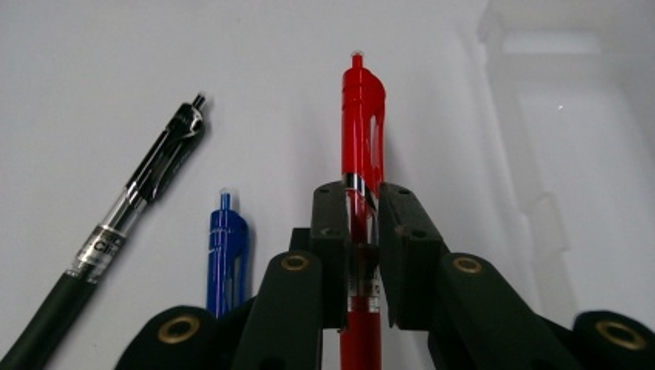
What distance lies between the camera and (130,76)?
0.605 feet

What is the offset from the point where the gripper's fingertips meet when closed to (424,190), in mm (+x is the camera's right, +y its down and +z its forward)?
(35, -4, 40)

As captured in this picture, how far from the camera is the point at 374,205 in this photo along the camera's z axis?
0.097 metres

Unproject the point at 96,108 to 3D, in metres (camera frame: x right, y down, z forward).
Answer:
(-0.121, -0.040, 0.175)

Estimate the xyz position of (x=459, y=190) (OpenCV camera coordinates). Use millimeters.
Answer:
(60, 3, 152)

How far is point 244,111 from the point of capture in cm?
17.3

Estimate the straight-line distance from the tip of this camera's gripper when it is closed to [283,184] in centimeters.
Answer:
5.2

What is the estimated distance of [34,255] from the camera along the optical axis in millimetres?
142

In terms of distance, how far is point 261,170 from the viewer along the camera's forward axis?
0.158 metres

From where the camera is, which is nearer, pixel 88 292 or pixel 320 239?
pixel 320 239

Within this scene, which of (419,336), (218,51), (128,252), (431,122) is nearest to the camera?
(419,336)

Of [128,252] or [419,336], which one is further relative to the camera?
[128,252]

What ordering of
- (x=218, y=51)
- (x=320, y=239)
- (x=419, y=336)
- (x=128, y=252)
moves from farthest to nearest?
(x=218, y=51), (x=128, y=252), (x=419, y=336), (x=320, y=239)

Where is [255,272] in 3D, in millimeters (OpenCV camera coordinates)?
(-29, 36, 138)

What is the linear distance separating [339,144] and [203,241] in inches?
3.00

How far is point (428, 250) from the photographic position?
0.069 m

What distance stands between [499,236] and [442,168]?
3.8 cm

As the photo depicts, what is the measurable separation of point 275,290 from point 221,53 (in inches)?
6.63

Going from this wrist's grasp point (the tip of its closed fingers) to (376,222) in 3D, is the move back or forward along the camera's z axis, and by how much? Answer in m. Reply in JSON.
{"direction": "back", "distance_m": 0.018}

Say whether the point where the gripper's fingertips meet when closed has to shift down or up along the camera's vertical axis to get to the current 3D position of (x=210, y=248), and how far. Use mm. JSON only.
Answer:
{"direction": "down", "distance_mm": 19}

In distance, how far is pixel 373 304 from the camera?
3.40 inches

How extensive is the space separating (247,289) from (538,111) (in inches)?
6.45

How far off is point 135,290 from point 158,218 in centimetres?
3.1

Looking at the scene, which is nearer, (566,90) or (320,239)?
(320,239)

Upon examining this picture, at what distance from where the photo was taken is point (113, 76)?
184mm

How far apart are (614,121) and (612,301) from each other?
0.301 feet

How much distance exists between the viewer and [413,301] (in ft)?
0.233
